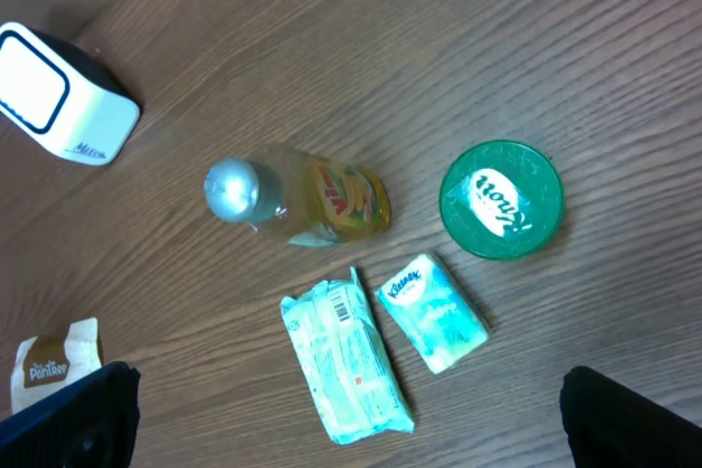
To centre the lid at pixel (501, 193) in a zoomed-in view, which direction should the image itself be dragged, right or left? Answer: Left.
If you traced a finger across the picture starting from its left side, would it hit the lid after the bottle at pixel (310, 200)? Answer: Yes.
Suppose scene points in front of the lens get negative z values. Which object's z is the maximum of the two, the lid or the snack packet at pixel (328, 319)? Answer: The lid.
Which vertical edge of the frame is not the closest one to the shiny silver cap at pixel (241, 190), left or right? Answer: Right.
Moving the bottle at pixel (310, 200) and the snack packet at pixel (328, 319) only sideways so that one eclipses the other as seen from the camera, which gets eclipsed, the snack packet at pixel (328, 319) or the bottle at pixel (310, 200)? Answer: The snack packet.
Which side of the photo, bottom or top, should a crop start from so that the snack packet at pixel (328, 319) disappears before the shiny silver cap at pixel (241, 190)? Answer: Bottom.
